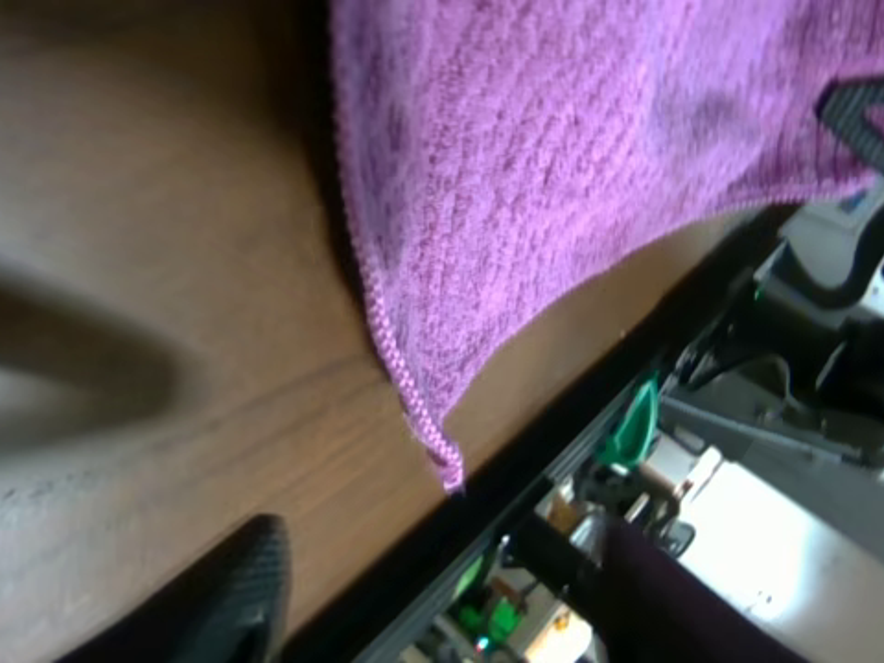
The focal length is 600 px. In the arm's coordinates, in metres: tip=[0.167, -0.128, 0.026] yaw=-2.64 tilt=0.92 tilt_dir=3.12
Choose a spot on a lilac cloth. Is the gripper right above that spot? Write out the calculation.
Lilac cloth: pixel (562, 126)
Spot straight below the gripper: (256, 391)
Error right in the image ~ 0.084 m
Error up in the image ~ 0.022 m
Image right, in the arm's axes = (cos(yaw), sin(yaw)) = (cos(-2.64), sin(-2.64)) = (-0.877, -0.481)
Image up, in the arm's axes = (-sin(yaw), cos(yaw)) = (0.481, -0.877)
Move = error right * image right + error up * image up = 0.084 * (-0.877, -0.481) + 0.022 * (0.481, -0.877) = (-0.063, -0.060) m
Target = tip + move = (0.167, -0.128) + (-0.063, -0.060) = (0.104, -0.188) m
Distance to move = sqrt((-0.063)**2 + (-0.060)**2) = 0.087 m
Lined up (within 0.02 m)? 0.087 >= 0.02, so no
